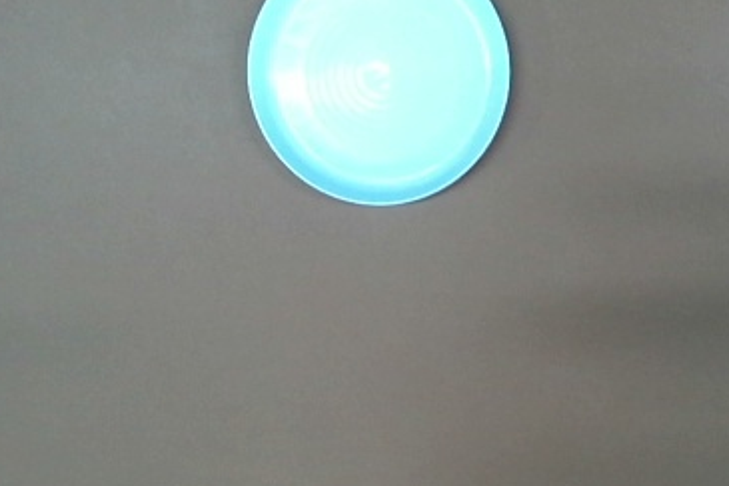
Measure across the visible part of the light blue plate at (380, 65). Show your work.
Actual size: about 18.5 cm
Edge pixels: (248, 71), (508, 71)
Apparent size = 508 - 248 = 260 px
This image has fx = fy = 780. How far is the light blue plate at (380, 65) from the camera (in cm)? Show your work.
Distance from the camera = focal length * actual size / apparent size = 780 * 18.5 / 260 = 55.5 cm
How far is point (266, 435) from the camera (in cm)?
60.6
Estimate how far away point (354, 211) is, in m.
0.578
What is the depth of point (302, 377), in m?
0.598
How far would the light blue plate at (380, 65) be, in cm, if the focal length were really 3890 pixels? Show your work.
Distance from the camera = focal length * actual size / apparent size = 3890 * 18.5 / 260 = 276.8 cm
